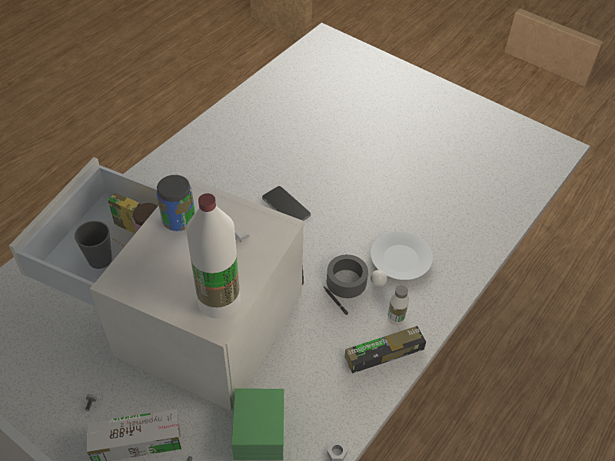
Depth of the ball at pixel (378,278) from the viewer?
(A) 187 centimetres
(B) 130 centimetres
A
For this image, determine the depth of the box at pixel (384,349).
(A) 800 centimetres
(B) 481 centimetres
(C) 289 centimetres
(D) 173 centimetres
D
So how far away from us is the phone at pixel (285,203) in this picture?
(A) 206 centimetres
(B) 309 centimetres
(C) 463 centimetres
A
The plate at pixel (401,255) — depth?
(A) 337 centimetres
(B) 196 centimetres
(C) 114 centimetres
B
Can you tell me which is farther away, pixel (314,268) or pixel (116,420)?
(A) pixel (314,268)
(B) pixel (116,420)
A
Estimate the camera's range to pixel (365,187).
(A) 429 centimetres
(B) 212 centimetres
B
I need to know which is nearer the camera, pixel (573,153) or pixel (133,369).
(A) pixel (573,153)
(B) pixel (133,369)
B
